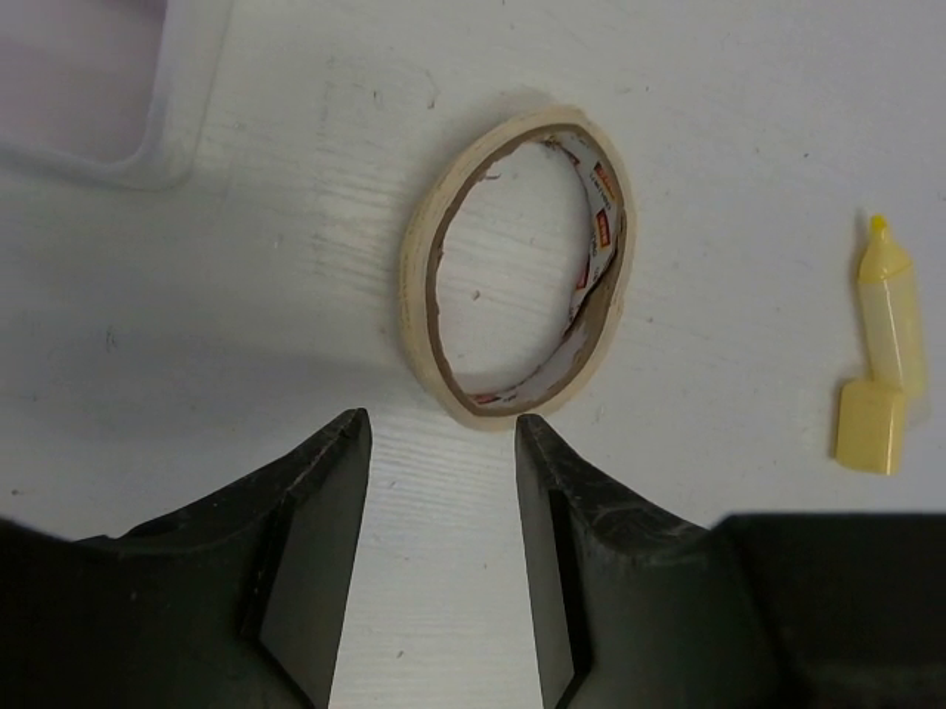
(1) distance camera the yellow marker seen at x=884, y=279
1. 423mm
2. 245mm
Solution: 2
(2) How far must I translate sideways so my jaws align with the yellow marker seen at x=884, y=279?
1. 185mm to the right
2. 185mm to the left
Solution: 1
